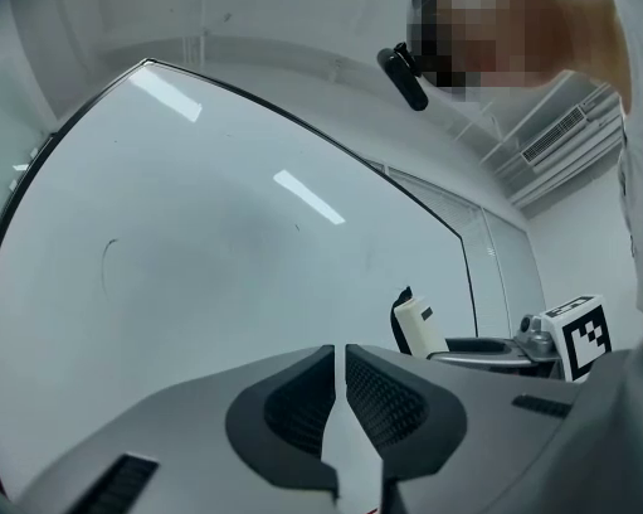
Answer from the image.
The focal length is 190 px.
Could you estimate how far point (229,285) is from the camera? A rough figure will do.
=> around 217mm
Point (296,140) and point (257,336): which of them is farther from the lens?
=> point (296,140)
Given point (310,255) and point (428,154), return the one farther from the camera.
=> point (428,154)
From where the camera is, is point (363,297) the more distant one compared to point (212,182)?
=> yes
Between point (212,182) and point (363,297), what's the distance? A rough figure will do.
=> around 296mm
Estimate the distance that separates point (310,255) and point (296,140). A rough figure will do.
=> around 241mm
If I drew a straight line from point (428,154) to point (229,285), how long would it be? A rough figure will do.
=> around 1897mm
